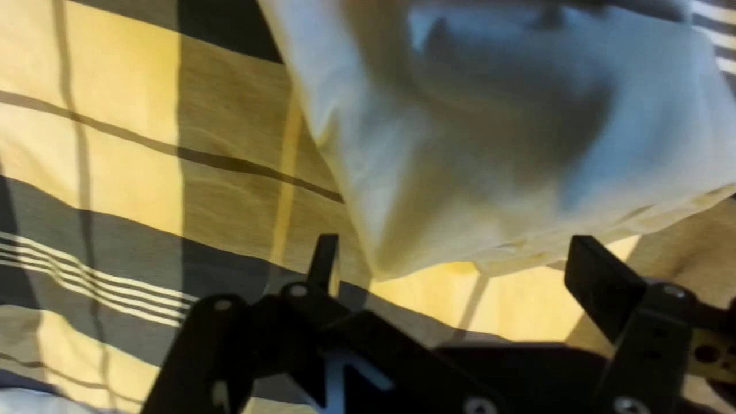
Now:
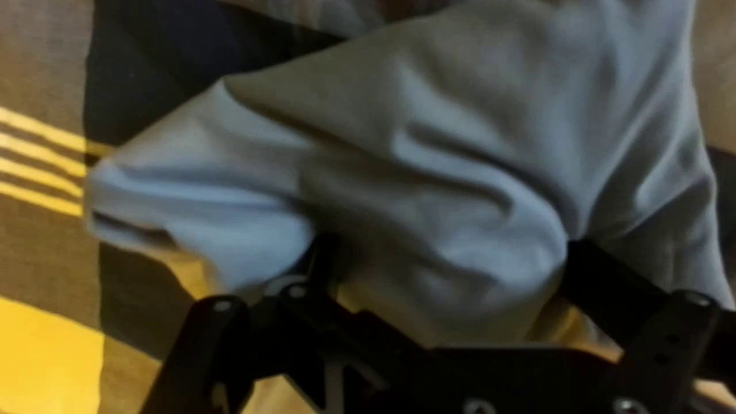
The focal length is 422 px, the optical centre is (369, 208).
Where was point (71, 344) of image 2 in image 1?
[145, 53]
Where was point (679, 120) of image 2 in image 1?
out of view
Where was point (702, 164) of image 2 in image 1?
out of view
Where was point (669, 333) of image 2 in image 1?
on the gripper
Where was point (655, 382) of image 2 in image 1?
on the gripper
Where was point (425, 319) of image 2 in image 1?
out of view
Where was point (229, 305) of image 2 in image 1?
on the gripper
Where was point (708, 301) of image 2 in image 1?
on the gripper
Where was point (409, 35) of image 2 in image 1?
out of view
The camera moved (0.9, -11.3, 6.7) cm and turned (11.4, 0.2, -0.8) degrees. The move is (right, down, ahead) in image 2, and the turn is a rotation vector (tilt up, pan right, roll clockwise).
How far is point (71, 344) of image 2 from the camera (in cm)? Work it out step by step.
Match in image 1: (145, 53)
Lens distortion: small
Corrected for the turn = (145, 53) rotated by (-11.4, -0.2, 0.8) degrees = (156, 140)
Parallax in y = 140 − 344 = -204 px
Pixels from centre = 140 − 208 = -68 px
Depth = (focal length × move down − pixels from centre × move ahead) / parallax = (422 × (-11.3) − (-68) × 6.7) / (-204) = (-4768.6 − (-455.6)) / (-204) = -4313 / (-204) = 21.1 cm
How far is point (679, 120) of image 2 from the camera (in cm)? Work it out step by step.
Match in image 1: out of view, so can't triangulate
Depth by eye ≈ 13.0 cm
